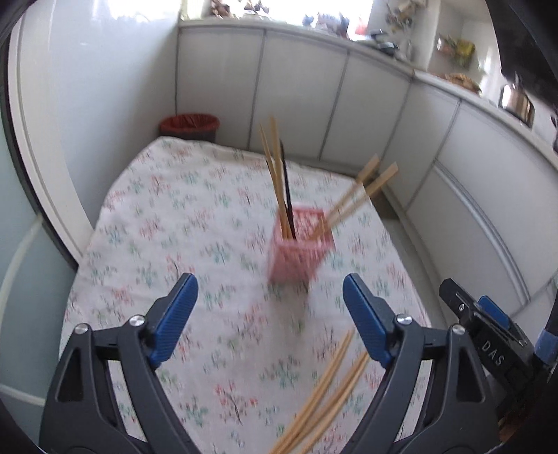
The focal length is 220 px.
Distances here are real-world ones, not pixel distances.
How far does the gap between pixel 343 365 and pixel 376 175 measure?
1238 millimetres

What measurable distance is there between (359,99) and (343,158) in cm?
35.9

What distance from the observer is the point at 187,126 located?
0.884 meters

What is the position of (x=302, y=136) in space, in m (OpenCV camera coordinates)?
(0.170, -0.437, 1.047)

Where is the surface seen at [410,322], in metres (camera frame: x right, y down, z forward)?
(0.056, 0.040, 0.064)

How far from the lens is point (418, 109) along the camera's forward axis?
2.548 ft

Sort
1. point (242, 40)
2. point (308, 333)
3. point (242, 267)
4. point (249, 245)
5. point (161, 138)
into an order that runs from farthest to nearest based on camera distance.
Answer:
point (242, 40) > point (161, 138) > point (249, 245) > point (242, 267) > point (308, 333)

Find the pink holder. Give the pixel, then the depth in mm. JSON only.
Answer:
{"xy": [299, 251], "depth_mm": 263}

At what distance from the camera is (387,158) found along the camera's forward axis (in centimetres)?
109.1

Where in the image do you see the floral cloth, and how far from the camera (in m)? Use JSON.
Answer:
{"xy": [181, 223], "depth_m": 0.369}

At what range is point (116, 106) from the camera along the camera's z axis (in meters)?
0.427

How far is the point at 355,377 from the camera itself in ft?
0.704

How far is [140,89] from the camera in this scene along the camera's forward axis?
0.528 meters

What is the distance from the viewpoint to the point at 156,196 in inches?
15.72

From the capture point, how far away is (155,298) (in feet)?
0.860

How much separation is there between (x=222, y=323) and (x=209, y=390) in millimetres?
95

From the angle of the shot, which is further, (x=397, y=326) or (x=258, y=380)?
(x=258, y=380)

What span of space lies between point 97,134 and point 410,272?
1.203m

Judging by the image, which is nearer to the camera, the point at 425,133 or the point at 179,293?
the point at 179,293
